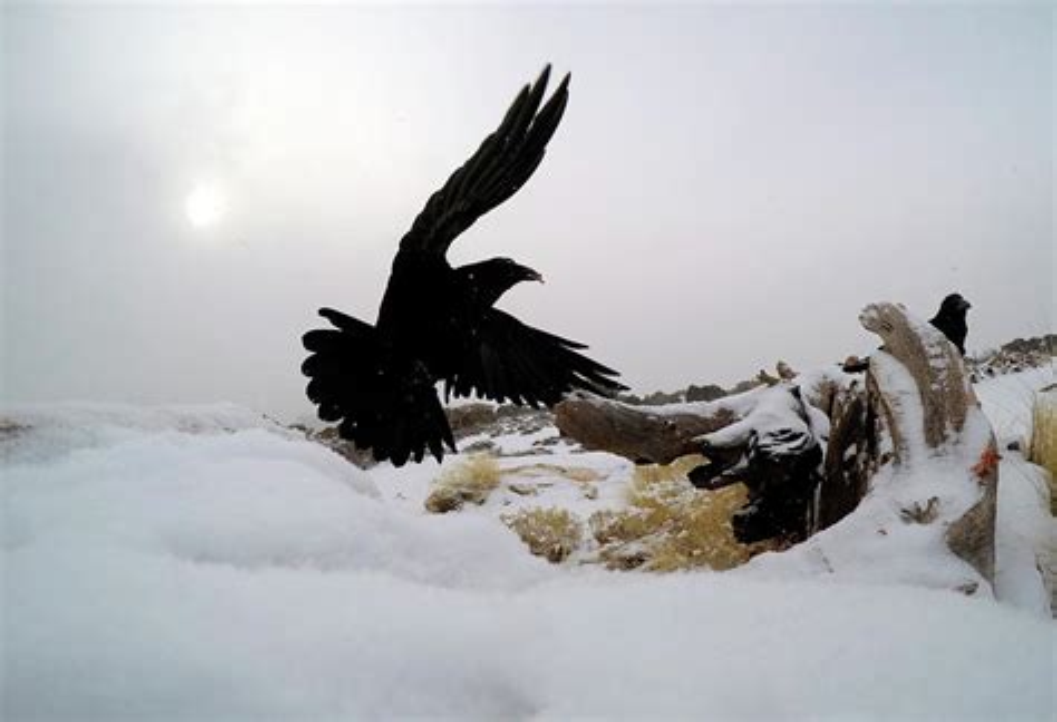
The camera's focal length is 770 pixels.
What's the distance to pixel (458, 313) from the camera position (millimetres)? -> 2661 millimetres
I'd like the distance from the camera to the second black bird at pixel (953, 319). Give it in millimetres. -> 2733 millimetres
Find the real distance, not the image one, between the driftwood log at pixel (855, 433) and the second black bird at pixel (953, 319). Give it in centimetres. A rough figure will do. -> 80 centimetres
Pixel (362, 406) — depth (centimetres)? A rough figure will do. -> 268 centimetres
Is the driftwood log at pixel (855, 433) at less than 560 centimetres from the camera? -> Yes
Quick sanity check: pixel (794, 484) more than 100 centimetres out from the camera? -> Yes
